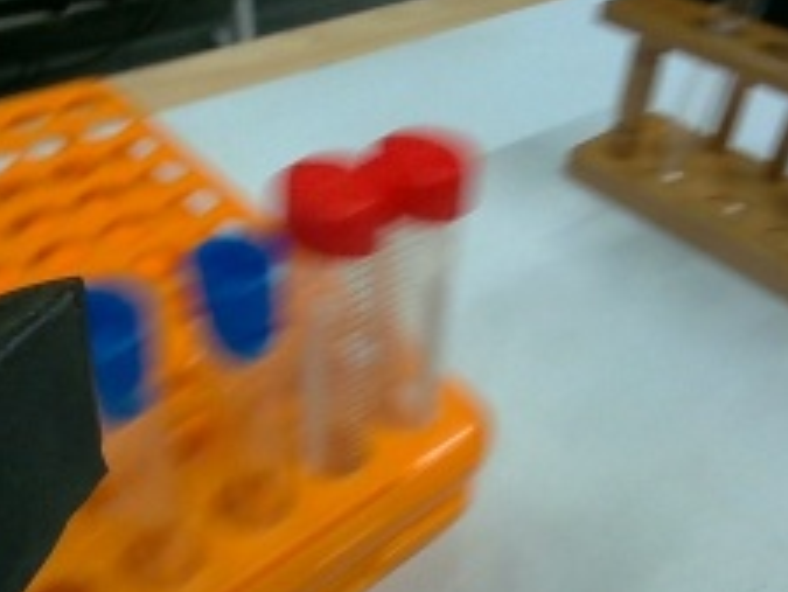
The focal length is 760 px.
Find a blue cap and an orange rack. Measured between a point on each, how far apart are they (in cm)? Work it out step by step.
Blue cap: at (232, 260), depth ≈ 12.8 cm
Orange rack: at (40, 187), depth ≈ 26.4 cm
Offset across the image ≈ 9.9 cm
Depth offset = 26.4 - 12.8 = 13.6 cm
Straight-line distance = √(offset across the image² + depth offset²) = √(9.9² + 13.6²) = 16.8 cm
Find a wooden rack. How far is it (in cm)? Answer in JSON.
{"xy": [779, 225], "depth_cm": 31.7}
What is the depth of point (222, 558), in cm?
16.0
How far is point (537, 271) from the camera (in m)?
0.312
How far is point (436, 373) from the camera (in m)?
0.182
